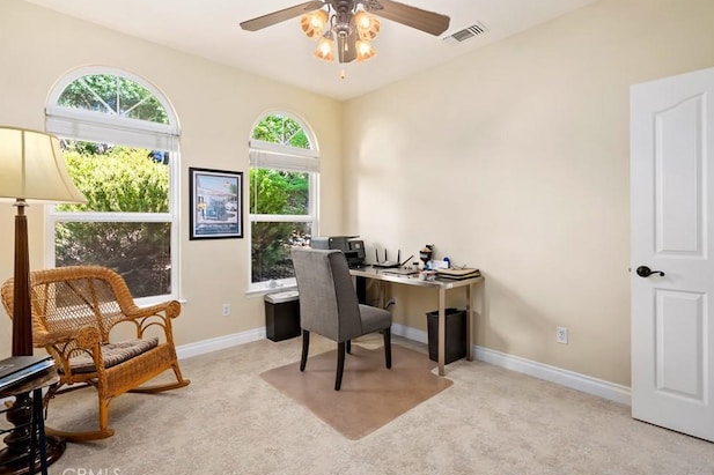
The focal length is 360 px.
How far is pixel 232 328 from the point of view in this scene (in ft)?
11.7

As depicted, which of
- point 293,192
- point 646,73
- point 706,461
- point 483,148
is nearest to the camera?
point 706,461

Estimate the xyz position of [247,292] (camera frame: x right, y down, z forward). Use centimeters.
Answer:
(-111, 56, 369)

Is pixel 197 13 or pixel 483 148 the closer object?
pixel 197 13

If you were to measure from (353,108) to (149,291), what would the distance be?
2941 millimetres

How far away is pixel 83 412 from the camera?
230 cm

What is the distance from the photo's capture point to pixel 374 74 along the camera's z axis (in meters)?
3.66

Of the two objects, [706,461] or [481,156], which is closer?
[706,461]

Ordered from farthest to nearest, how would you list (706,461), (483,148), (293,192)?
1. (293,192)
2. (483,148)
3. (706,461)

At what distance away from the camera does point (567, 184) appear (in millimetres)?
2630

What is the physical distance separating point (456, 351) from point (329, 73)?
292cm

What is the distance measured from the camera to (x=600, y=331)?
2.49m

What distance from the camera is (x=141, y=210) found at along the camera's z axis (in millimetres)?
3104

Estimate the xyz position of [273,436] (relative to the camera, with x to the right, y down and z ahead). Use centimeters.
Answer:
(-47, 112, 204)

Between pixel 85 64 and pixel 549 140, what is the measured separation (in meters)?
3.54

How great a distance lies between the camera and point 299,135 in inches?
165

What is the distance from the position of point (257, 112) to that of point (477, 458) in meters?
3.46

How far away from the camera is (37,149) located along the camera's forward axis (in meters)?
1.84

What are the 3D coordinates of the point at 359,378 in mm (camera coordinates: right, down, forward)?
(19, 1085, 2787)

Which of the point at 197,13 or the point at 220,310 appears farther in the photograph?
the point at 220,310

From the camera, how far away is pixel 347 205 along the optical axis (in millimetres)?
4487

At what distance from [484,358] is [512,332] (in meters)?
0.36

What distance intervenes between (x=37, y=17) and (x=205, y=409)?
2916 millimetres
